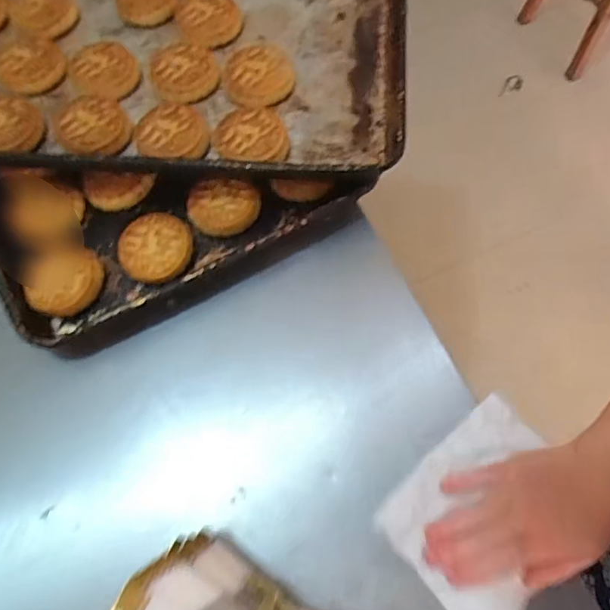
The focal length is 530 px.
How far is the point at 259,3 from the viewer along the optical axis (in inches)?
25.82

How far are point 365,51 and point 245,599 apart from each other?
22.55 inches

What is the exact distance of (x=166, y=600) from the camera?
1.251 ft

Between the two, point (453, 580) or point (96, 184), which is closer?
point (453, 580)

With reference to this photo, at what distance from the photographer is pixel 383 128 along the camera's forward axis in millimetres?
571

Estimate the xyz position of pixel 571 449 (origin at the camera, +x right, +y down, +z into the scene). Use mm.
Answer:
(218, 118, 430)

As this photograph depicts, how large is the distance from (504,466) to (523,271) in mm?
1058

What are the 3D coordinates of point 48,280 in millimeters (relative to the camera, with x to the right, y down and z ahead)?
(-258, -25, 529)

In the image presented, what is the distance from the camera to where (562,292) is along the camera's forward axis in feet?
4.508

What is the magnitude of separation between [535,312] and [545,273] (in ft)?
0.538

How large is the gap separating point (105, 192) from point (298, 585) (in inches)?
17.47

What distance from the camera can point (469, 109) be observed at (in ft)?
5.195

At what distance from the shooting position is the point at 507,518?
1.437ft

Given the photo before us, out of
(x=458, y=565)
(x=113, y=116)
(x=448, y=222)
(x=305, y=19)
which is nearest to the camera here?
(x=458, y=565)

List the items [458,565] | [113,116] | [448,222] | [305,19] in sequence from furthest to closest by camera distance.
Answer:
[448,222] → [305,19] → [113,116] → [458,565]

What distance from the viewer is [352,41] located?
623 mm

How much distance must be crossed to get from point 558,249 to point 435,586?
126.8 cm

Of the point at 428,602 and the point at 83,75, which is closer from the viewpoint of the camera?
the point at 428,602

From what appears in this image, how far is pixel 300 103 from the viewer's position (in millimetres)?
593

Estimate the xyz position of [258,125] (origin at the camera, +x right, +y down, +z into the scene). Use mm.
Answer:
(-49, -187, 546)

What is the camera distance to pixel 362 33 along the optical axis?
24.67 inches

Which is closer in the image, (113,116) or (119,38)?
(113,116)

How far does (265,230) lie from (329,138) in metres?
0.121
